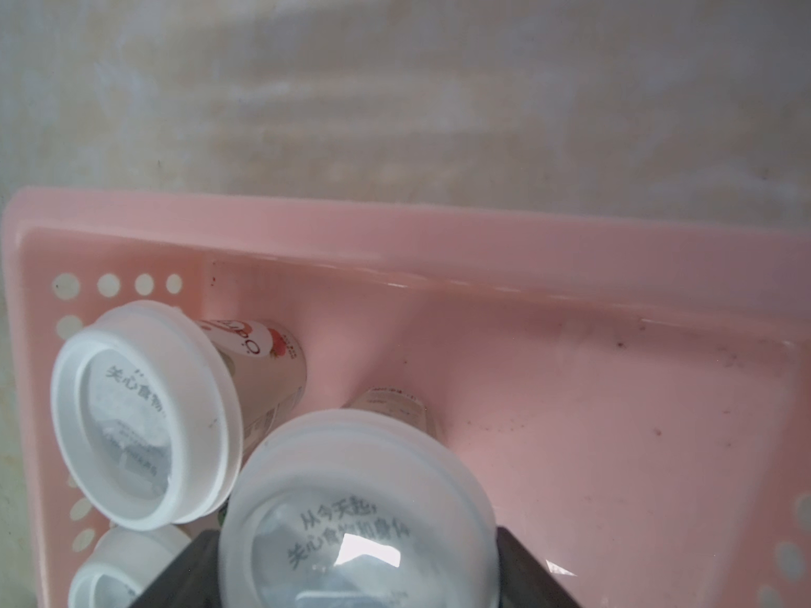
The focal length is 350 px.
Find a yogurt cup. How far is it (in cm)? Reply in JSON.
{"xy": [171, 391], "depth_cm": 10.6}
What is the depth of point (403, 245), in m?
0.074
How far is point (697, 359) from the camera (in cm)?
11.8
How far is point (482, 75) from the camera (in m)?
0.133
